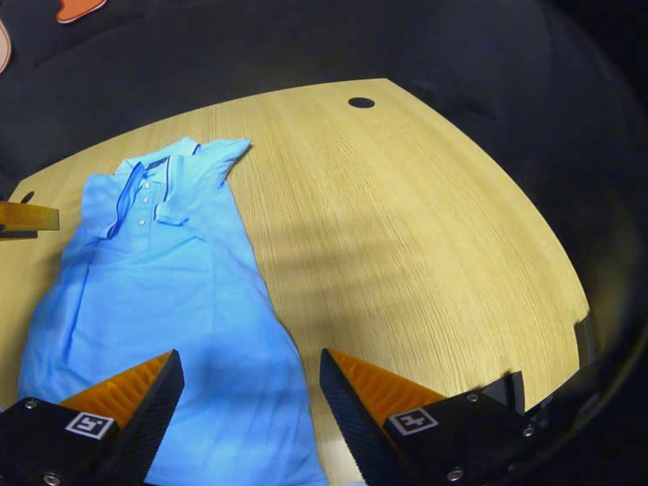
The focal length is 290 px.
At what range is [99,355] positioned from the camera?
203 mm

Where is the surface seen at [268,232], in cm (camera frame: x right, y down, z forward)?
(-6.2, -1.3, 30.8)

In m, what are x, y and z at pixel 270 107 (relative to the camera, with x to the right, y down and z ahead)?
(-0.091, -0.310, 0.496)

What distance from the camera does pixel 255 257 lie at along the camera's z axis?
28.8cm

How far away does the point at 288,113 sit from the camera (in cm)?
47.6

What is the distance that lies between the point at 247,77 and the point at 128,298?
526 mm

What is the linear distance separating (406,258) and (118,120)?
0.648 metres

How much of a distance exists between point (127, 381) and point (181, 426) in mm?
149

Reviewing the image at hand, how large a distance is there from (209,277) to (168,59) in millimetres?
486

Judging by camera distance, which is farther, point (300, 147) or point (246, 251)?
point (300, 147)

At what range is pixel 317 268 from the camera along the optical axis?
0.281 metres

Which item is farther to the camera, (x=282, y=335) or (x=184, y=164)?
(x=184, y=164)

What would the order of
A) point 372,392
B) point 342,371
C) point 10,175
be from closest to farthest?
point 372,392
point 342,371
point 10,175

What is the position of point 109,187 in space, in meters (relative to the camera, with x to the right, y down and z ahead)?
(-0.335, -0.103, 0.342)

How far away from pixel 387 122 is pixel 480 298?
0.355 metres

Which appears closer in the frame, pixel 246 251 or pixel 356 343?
pixel 356 343

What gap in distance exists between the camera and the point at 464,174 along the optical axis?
0.365m

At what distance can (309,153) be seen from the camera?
1.294 ft

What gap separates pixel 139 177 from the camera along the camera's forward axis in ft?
1.159

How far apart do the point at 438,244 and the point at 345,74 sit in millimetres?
494

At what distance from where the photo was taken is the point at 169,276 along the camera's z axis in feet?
0.883

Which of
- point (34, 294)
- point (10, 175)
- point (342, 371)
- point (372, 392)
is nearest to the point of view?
point (372, 392)

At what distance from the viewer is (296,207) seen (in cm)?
33.0
